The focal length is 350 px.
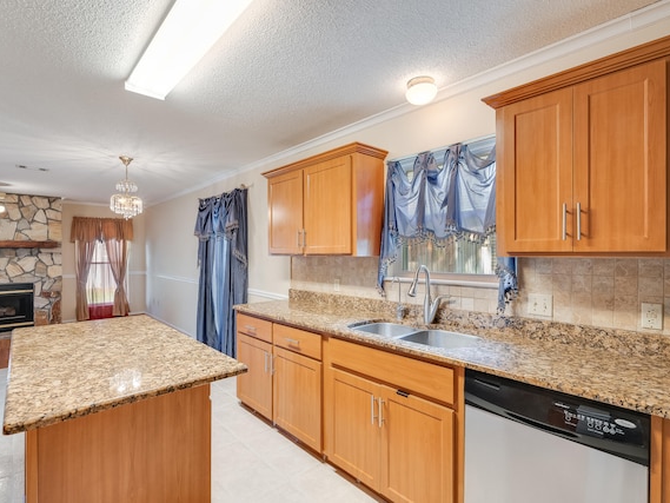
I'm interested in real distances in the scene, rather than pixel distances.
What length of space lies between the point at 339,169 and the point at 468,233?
1.00 metres

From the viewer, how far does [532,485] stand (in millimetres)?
1342

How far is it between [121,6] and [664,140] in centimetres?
221

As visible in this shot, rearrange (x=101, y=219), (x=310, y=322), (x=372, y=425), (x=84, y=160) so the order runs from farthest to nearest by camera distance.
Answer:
(x=101, y=219) > (x=84, y=160) > (x=310, y=322) > (x=372, y=425)

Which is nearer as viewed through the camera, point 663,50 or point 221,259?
point 663,50

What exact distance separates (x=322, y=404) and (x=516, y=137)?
1.91 meters

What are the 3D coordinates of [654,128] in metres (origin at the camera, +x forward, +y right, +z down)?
(1.31, 1.19, -0.46)

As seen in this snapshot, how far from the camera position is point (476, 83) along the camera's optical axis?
2.11 metres

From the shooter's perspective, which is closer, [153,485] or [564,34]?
[153,485]

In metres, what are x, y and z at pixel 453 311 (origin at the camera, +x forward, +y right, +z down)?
(2.19, 0.75, 0.38)

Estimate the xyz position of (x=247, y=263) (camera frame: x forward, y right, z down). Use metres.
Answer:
(4.08, -1.02, 0.14)

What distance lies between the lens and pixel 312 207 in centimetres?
276

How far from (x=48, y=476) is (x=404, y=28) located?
7.38 feet

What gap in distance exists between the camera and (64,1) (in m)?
1.45

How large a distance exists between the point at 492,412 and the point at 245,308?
84.4 inches

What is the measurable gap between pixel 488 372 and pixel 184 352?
4.46ft

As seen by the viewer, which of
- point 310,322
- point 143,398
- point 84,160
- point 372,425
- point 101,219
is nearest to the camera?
point 143,398

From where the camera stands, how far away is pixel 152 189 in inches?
216

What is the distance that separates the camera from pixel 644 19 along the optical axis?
1.55 m

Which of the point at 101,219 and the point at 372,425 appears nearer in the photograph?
the point at 372,425

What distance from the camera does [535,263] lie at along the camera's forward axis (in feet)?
6.11

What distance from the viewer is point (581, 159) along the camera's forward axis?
4.83 feet

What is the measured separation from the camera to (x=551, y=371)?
4.46 ft
